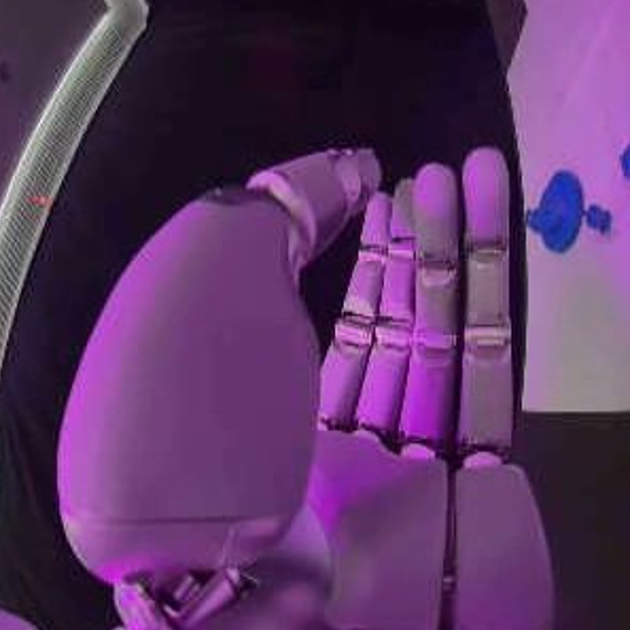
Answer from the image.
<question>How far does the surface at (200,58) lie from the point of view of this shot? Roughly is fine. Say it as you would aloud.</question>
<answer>ninety-one centimetres</answer>
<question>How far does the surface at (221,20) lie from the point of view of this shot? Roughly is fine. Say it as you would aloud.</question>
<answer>ninety-three centimetres</answer>
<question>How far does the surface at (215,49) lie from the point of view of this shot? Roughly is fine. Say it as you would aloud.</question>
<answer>ninety centimetres</answer>
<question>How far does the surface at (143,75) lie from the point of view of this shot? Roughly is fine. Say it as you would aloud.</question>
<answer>ninety-nine centimetres</answer>
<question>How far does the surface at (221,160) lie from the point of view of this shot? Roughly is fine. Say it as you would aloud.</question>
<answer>eighty-one centimetres</answer>
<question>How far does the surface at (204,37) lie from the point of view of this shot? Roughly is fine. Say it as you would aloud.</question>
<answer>ninety-three centimetres</answer>
